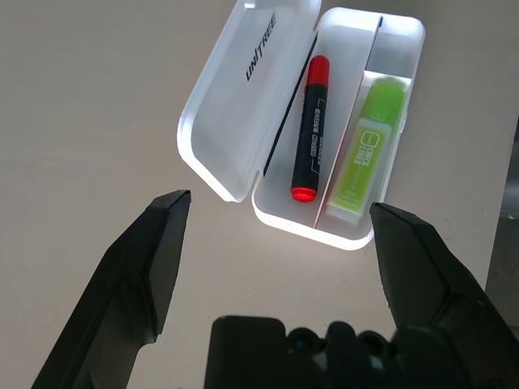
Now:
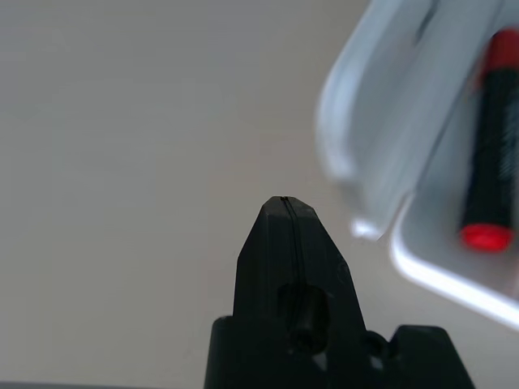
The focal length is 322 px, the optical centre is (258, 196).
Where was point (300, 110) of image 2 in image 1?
hidden
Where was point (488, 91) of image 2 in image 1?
[307, 99]
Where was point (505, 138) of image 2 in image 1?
[314, 131]
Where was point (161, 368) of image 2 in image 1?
hidden
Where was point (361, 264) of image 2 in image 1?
[235, 220]
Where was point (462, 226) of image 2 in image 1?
[291, 188]
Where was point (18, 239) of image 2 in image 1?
out of view
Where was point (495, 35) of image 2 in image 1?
[312, 58]
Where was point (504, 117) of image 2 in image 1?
[314, 117]
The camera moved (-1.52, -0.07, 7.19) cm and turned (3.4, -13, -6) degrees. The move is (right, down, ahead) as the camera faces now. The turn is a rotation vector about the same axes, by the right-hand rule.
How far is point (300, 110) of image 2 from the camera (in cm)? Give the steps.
In image 1: hidden, so can't triangulate
Depth by eye ~ 19.9 cm
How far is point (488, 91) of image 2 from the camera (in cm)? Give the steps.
In image 1: (307, 99)
Lens distortion: small
With the camera's turn undone = (307, 99) rotated by (-3.4, 13, 6) degrees = (394, 124)
Shift in x = 394 - 488 = -94 px
Pixels from centre = 394 - 258 = 136 px
Depth = (focal length * move right - pixels from centre * move ahead) / shift = (322 * (-1.52) - 136 * 7.19) / (-94) = (-489.44 - 977.84) / (-94) = -1467.28 / (-94) = 15.6 cm
